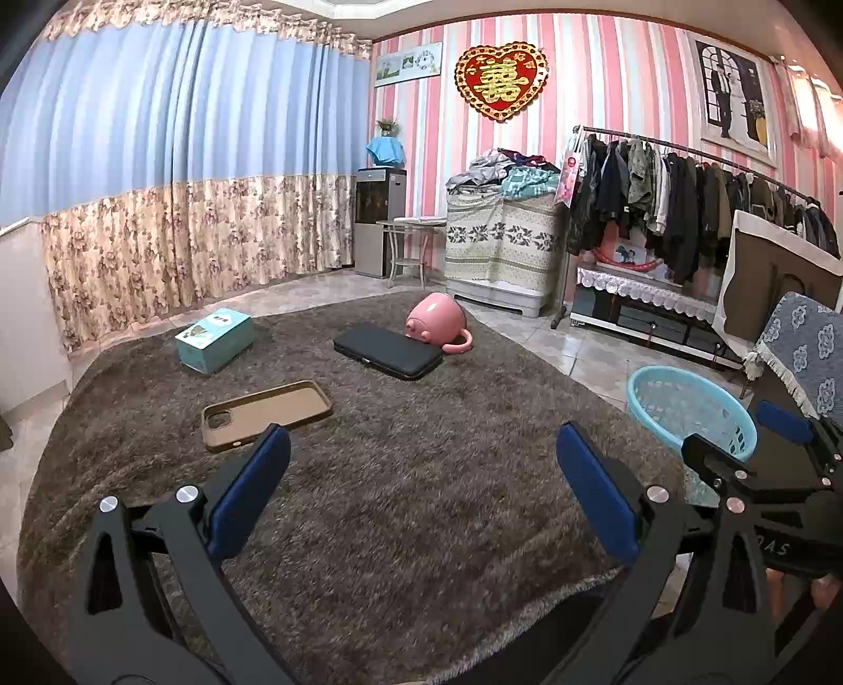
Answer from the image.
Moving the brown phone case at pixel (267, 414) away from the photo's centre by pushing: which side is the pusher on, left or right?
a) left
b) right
b) right
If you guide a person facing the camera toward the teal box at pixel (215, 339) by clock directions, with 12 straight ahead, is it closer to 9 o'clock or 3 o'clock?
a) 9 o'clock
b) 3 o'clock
b) 3 o'clock
